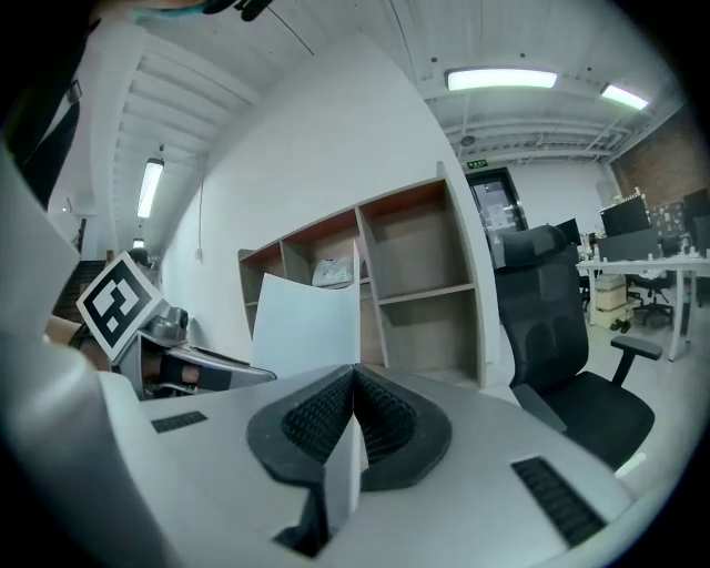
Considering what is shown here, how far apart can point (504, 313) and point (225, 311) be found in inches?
66.09

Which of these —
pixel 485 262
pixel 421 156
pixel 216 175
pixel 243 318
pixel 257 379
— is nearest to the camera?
pixel 257 379

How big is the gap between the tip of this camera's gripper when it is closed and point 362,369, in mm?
15

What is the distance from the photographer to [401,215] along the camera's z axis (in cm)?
52.1

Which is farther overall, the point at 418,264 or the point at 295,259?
the point at 295,259

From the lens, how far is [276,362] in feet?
0.539

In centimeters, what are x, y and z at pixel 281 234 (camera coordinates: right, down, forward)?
(-35.3, -23.8, 76.0)

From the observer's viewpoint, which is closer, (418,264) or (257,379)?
(257,379)

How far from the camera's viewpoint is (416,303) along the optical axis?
1.716ft

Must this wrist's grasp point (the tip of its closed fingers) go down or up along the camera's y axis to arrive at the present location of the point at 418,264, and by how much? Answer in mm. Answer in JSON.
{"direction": "up", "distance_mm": 113}

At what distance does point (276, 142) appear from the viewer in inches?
30.08

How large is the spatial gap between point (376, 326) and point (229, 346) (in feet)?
4.007

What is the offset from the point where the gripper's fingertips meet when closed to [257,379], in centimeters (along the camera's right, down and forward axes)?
(-8.3, 3.8, 2.6)

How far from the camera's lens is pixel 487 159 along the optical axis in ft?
5.984

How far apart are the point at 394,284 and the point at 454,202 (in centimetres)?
30.2

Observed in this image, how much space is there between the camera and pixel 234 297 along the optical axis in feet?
3.238

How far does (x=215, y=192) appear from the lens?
1110 mm

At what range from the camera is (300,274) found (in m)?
0.633

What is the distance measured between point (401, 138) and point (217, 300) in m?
1.552

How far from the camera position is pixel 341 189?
24.02 inches

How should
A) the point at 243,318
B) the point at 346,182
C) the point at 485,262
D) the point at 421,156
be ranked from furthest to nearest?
the point at 243,318
the point at 346,182
the point at 421,156
the point at 485,262

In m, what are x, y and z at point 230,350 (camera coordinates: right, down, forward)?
(-0.969, 0.523, 1.087)

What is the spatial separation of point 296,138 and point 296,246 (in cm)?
63.0

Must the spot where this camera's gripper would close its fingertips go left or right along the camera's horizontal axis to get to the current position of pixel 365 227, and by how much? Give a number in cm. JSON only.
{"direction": "right", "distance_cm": 4.1}

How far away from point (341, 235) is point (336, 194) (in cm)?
17.3

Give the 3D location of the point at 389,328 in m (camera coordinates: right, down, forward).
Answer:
(0.114, 0.144, 0.511)

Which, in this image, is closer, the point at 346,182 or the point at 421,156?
the point at 421,156
